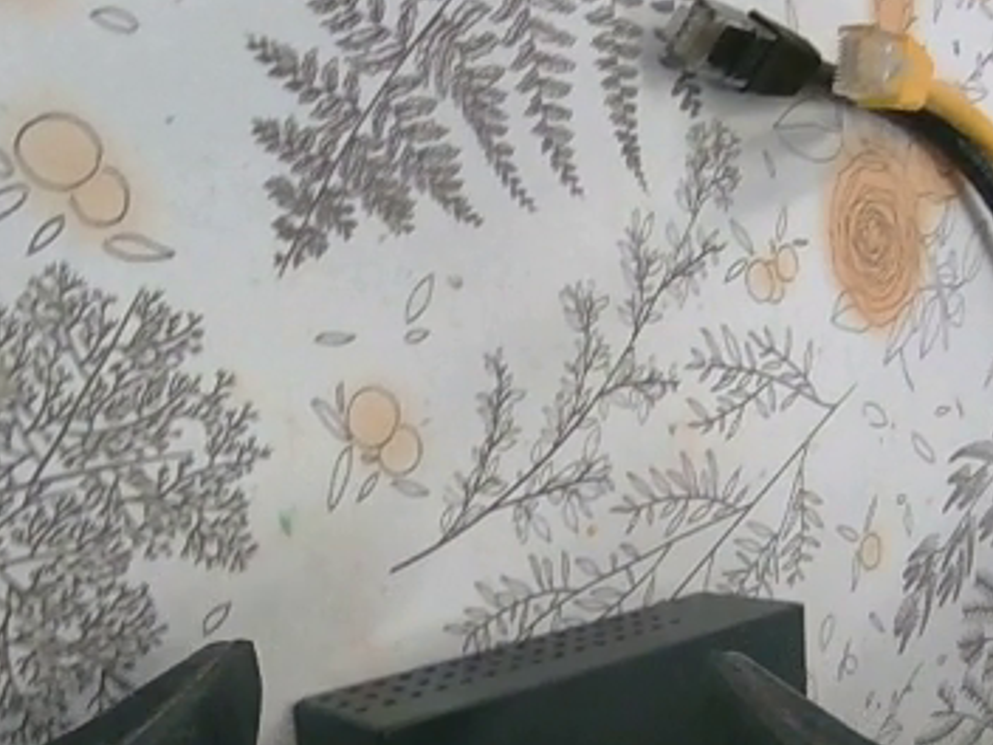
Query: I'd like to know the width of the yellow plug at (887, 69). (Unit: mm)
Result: I'd say 18 mm.
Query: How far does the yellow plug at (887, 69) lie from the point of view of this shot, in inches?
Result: About 10.0 in.
